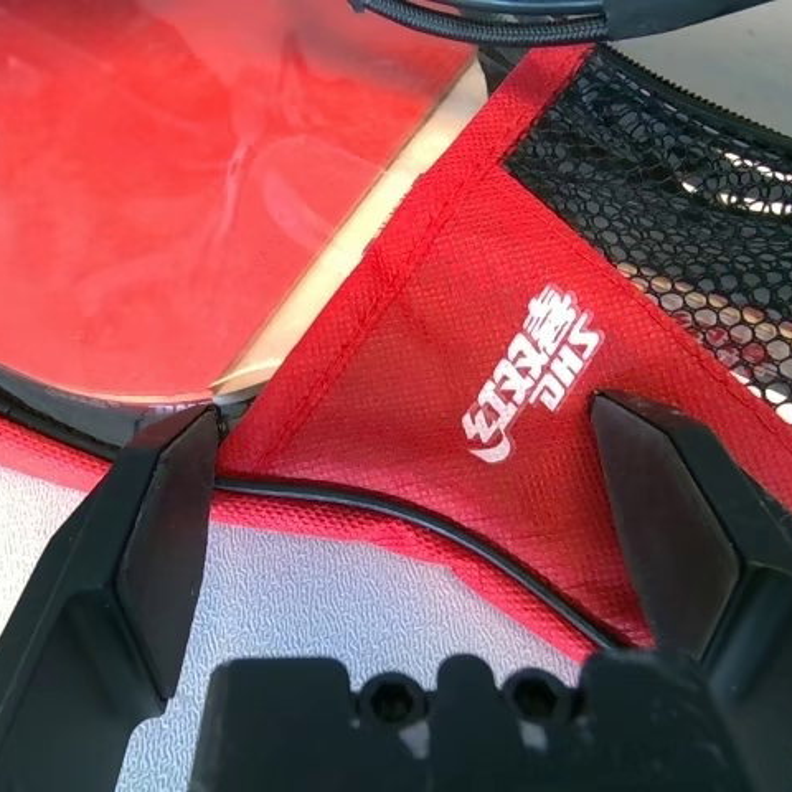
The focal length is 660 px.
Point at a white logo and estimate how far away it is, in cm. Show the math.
Pixel: (555, 337)
Opposite edges: (482, 460), (576, 304)
Apparent size = √((576 - 482)² + (460 - 304)²) = 182 px
Physical size ≈ 3.6 cm
Depth = focal length × physical size / apparent size = 660 × 3.6 / 182 = 13.1 cm
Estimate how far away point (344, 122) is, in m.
0.155
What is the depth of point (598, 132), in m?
0.142
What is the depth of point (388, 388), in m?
0.128
